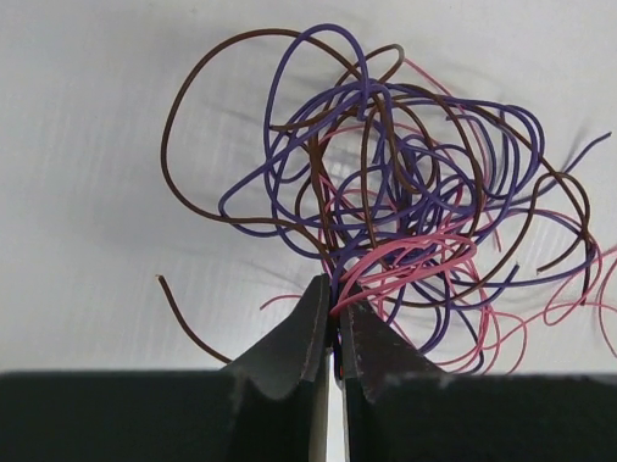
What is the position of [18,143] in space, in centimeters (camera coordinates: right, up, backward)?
(-11.1, 3.3, -18.6)

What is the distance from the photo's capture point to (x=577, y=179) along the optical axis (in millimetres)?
226

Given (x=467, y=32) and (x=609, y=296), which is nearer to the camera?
(x=467, y=32)

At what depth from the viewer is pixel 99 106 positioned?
0.188 meters

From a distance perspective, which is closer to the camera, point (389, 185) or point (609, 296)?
point (389, 185)

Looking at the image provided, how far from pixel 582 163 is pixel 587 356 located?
103 millimetres

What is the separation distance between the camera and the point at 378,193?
18.8cm

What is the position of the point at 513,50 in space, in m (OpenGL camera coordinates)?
(0.091, 0.081, -0.210)

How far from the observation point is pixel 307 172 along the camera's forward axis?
7.82 inches

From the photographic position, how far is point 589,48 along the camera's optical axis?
215mm

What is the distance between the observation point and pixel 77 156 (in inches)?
7.50

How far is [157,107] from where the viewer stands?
0.191 metres

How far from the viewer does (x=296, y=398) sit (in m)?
0.057

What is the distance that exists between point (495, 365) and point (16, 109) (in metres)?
0.240

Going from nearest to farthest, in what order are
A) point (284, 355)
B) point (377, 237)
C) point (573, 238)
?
1. point (284, 355)
2. point (377, 237)
3. point (573, 238)

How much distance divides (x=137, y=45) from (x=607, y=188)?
0.224m

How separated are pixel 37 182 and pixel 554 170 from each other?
22.5 centimetres

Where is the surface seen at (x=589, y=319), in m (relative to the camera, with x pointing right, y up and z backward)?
(0.146, -0.047, -0.243)

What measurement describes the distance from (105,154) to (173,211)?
34 mm

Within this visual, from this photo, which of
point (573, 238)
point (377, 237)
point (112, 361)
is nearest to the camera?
point (377, 237)

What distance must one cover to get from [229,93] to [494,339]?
0.171m

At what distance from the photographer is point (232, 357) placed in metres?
0.216

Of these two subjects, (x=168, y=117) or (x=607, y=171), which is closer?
(x=168, y=117)
